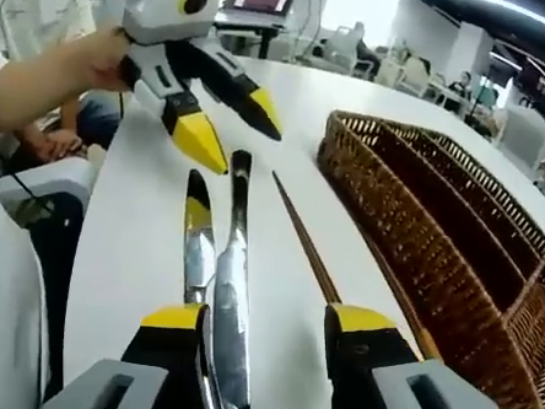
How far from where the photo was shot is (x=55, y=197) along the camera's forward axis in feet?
0.961

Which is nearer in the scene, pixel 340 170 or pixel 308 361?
pixel 308 361

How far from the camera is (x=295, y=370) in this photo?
11.1 cm

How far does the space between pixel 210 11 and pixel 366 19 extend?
4553 mm

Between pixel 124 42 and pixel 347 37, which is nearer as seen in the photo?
pixel 124 42

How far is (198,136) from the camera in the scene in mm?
163

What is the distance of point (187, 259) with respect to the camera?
14.7 centimetres

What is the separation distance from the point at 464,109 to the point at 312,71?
3.588 m

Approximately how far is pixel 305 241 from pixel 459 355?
0.454ft

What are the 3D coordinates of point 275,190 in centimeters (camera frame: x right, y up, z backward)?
(0.3, 1.1, -21.5)

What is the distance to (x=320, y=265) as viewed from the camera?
0.546ft

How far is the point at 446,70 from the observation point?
13.130 feet

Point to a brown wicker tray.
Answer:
[444, 229]

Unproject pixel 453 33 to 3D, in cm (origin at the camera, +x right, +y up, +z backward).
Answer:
(378.5, 344.8, -349.0)

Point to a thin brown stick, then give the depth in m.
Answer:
[307, 246], 0.177 m

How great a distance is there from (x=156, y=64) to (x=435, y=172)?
269mm

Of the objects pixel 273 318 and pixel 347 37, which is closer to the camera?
pixel 273 318

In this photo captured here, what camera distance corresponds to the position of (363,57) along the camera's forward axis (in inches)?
115.27

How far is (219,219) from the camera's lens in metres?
0.178
